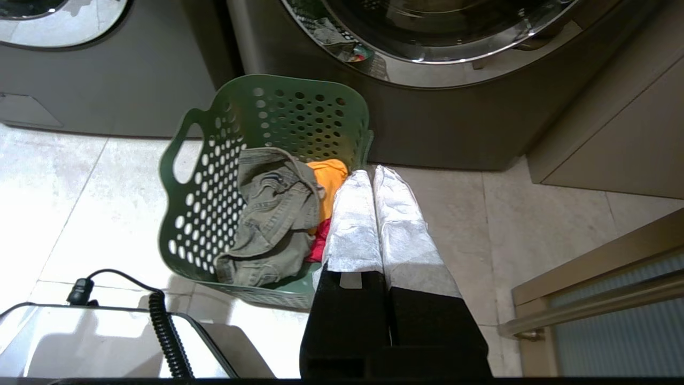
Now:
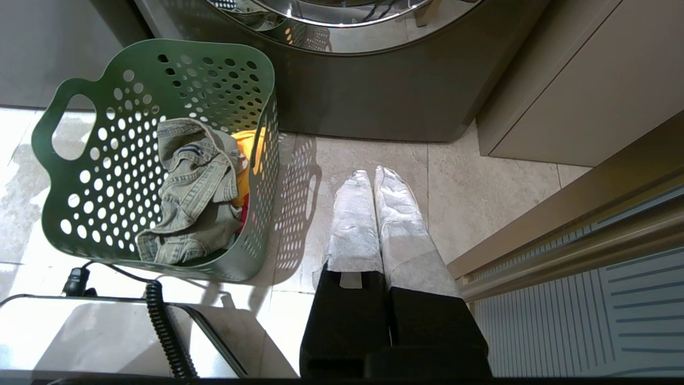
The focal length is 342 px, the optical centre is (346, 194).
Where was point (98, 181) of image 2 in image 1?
[197, 204]
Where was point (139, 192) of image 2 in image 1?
[220, 216]
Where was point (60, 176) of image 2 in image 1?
[174, 198]
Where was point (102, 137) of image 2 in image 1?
[204, 162]
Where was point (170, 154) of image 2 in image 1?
[248, 181]
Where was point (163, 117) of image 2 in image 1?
[244, 145]
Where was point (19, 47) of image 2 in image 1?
[114, 81]
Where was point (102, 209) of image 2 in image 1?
[196, 231]
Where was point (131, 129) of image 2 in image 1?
[222, 156]
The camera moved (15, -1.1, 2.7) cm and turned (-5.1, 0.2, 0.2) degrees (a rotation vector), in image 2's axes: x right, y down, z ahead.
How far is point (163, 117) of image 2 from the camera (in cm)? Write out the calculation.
In image 1: (244, 145)
Lens distortion: small
With the camera's turn undone = (244, 145) rotated by (5.1, -0.2, -0.2) degrees = (241, 114)
Disparity in x = 241 - 163 = 78 px
Pixels from centre = 241 - 346 = -105 px
Depth = (focal length × move right - pixels from centre × move ahead) / disparity = (342 × 15 - (-105) × 2.7) / 78 = (5130 - (-283.5)) / 78 = 5413.5 / 78 = 69.4 cm
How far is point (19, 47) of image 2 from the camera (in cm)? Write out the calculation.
In image 1: (114, 81)
Lens distortion: too large to triangulate
Estimated depth ≈ 66.1 cm
